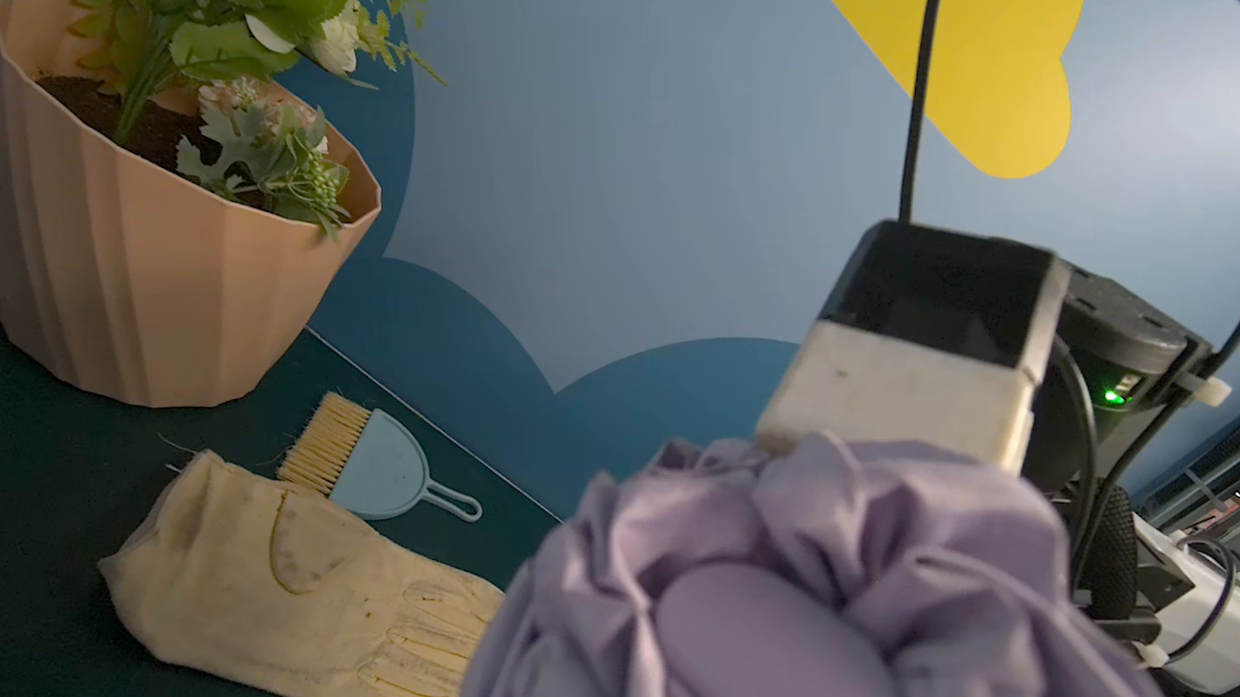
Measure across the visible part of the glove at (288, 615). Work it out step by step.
True size ≈ 12.6 cm
Endpoints: (262, 689), (330, 501)
Size in pixels = sqrt((330 - 262)^2 + (689 - 501)^2) = 200 px
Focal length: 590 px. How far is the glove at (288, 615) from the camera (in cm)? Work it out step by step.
Depth = focal length * true size / size in pixels = 590 * 12.6 / 200 = 37.2 cm
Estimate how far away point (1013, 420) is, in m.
0.079
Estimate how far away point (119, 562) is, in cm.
32.2
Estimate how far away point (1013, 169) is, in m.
0.501
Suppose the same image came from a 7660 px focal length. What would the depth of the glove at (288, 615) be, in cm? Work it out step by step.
Depth = focal length * true size / size in pixels = 7660 * 12.6 / 200 = 482.6 cm
